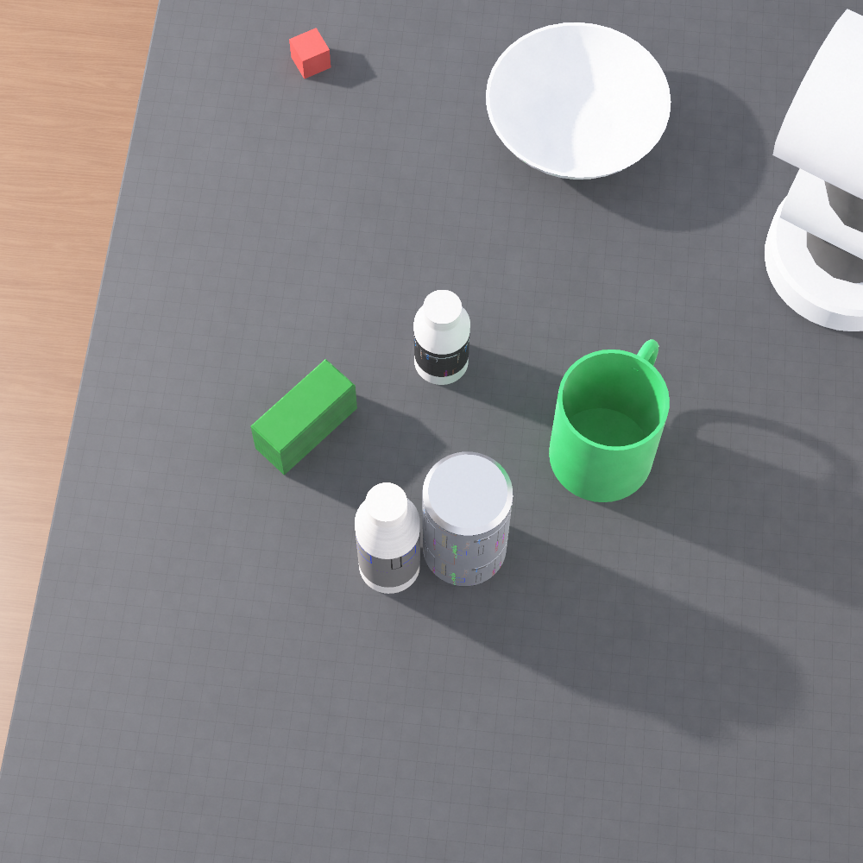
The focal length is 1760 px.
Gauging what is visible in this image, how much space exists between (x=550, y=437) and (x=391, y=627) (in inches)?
8.12

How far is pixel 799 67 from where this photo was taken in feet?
5.172

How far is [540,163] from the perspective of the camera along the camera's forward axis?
151.7 centimetres

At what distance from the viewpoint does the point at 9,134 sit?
251.4cm

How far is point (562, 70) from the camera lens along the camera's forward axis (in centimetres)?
155.8

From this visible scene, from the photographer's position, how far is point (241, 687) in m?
1.344

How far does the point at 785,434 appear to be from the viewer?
143.1 cm

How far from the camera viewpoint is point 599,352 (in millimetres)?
1343

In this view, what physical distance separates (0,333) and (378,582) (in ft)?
3.907

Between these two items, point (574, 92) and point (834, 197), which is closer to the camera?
point (834, 197)

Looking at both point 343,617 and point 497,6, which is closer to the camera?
point 343,617

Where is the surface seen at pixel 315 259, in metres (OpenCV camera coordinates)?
(-0.099, -0.147, 1.495)

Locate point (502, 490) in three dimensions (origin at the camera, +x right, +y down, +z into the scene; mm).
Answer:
(52, 43, 1278)

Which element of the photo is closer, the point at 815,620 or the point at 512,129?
the point at 815,620

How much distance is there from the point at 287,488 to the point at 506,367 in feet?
0.682

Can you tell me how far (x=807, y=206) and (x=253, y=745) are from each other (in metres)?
0.596

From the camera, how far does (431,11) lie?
1.600m
